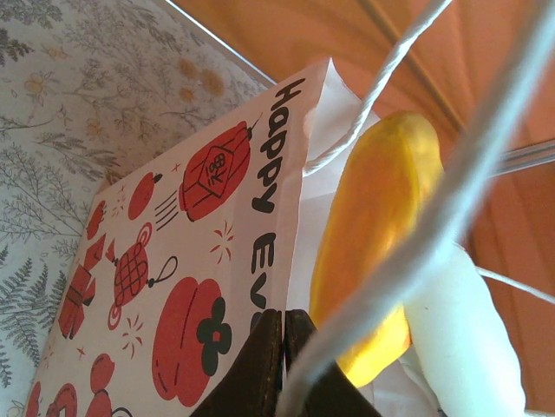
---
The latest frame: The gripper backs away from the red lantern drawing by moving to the right.
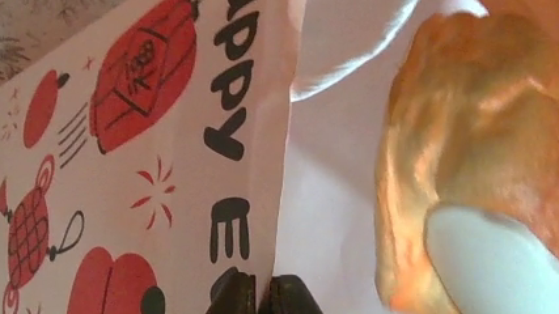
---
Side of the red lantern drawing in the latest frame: left.
